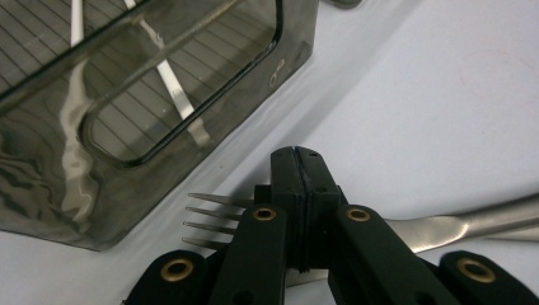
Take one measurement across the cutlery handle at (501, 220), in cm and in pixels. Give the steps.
True span ≈ 1.0 cm
Opposite edges: (497, 205), (504, 231)
Span in pixels = √((504 − 497)² + (231 − 205)²) = 27 px
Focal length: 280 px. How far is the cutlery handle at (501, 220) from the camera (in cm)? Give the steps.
Depth = focal length × true span ÷ span in pixels = 280 × 1.0 ÷ 27 = 10.4 cm
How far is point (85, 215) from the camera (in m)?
0.094
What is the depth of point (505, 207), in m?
0.111
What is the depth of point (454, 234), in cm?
10.0
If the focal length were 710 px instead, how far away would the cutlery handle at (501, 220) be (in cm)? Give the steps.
Depth = focal length × true span ÷ span in pixels = 710 × 1.0 ÷ 27 = 26.3 cm
